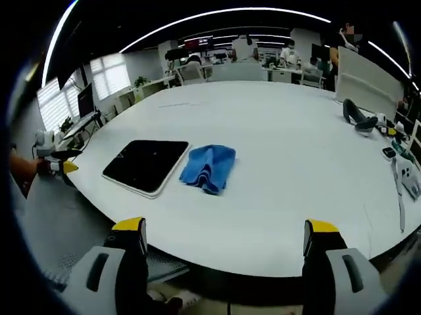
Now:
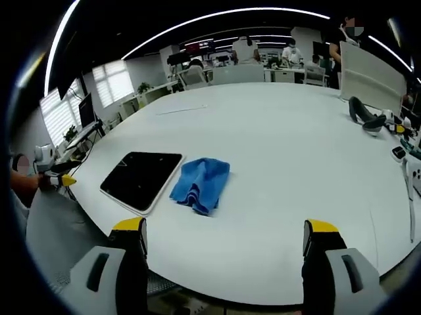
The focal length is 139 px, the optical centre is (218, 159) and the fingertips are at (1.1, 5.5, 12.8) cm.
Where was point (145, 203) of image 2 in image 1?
[153, 185]
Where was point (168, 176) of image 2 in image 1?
[175, 162]
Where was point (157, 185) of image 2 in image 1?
[164, 170]
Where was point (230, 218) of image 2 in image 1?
[237, 201]
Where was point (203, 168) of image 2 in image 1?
[211, 154]
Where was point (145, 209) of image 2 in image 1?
[153, 191]
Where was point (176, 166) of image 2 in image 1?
[183, 152]
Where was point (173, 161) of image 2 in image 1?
[180, 149]
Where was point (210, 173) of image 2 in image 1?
[218, 157]
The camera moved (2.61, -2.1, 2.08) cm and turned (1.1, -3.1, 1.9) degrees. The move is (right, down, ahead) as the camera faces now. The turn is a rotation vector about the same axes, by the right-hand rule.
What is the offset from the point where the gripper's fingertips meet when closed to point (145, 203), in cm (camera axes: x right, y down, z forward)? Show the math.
In image 1: (153, 185)
Lens distortion: too large to triangulate
Depth ≈ 21.0 cm
Right of the camera ≈ -12.8 cm
Down from the camera ≈ 7.7 cm
From the fingertips = (right, down, depth) - fingertips = (-12.8, 7.7, 21.0) - (1.1, 5.5, 12.8) = (-13.9, 2.2, 8.2) cm
Would closing now pinch that exact spot? no
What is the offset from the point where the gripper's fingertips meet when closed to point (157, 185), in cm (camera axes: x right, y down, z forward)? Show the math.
In image 1: (164, 170)
Lens distortion: too large to triangulate
Depth ≈ 24.1 cm
Right of the camera ≈ -11.5 cm
Down from the camera ≈ 4.9 cm
From the fingertips = (right, down, depth) - fingertips = (-11.5, 4.9, 24.1) - (1.1, 5.5, 12.8) = (-12.6, -0.6, 11.3) cm
Would closing now pinch that exact spot? no
